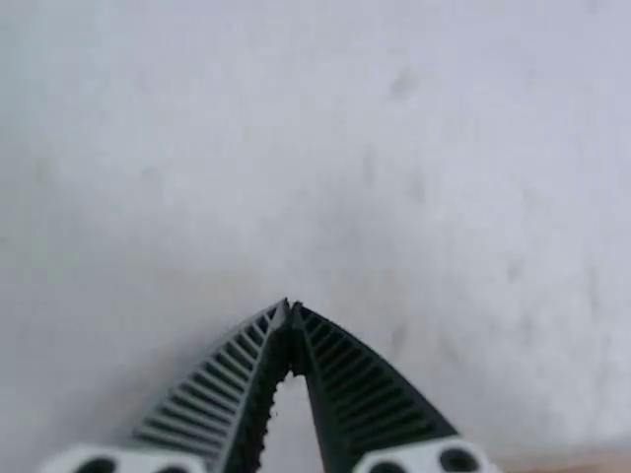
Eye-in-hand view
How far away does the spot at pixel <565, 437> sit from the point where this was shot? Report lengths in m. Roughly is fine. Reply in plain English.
Measured from the camera, the spot at pixel <565, 437> is 0.15m away.
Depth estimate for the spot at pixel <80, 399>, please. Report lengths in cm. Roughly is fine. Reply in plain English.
The camera is separated from the spot at pixel <80, 399> by 12cm.
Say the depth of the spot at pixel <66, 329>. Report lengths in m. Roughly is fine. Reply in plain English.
From the lens, the spot at pixel <66, 329> is about 0.12m away.
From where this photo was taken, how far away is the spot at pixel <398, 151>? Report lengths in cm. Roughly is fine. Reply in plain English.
The depth of the spot at pixel <398, 151> is 15cm.
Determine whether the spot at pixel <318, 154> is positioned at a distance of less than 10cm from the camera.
No.
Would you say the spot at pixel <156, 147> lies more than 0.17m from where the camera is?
No.
